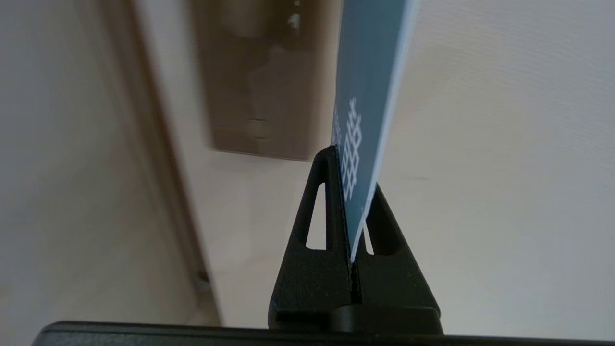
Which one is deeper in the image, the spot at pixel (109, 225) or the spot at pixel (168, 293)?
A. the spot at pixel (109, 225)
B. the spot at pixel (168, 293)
B.
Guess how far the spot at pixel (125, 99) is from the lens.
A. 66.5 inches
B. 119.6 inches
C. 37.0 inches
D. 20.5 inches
D.
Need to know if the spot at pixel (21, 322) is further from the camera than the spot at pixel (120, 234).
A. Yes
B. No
B.
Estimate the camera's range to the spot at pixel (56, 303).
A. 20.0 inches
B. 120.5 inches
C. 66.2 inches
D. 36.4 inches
A.
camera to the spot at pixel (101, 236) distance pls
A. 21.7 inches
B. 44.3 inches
A.
